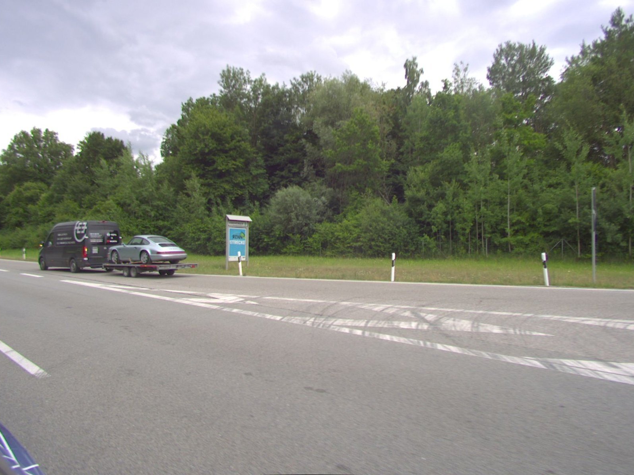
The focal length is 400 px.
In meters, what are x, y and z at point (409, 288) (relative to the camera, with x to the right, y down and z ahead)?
(2.84, 1.52, 12.16)

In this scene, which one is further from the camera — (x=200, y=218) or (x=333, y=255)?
(x=200, y=218)

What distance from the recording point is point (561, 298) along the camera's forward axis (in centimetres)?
974

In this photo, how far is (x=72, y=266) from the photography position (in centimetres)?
1944

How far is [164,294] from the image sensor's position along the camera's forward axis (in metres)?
10.9

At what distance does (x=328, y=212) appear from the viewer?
38331 mm

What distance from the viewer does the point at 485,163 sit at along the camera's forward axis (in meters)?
33.8

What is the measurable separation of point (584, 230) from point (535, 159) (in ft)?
31.7

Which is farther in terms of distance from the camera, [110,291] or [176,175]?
[176,175]

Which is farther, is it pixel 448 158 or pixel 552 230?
pixel 448 158

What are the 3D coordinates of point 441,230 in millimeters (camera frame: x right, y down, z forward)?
(9429, -547, 30134)

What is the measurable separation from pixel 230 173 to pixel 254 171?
3116 mm

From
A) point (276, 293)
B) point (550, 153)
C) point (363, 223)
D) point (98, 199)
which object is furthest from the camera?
point (98, 199)

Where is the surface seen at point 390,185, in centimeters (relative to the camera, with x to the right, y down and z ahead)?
(852, -580, 4588)

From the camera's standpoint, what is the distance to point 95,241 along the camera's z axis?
18436 mm

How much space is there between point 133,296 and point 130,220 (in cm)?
3717

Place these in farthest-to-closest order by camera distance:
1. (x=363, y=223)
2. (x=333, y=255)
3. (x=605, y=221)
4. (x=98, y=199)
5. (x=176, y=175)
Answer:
(x=98, y=199) → (x=176, y=175) → (x=333, y=255) → (x=363, y=223) → (x=605, y=221)

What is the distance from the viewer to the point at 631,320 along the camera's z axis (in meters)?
7.06

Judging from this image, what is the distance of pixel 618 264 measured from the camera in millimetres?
24508

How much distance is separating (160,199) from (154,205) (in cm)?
100

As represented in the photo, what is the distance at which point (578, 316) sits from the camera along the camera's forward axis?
746 centimetres

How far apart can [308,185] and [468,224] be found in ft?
80.4

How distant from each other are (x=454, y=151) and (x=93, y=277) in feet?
91.0
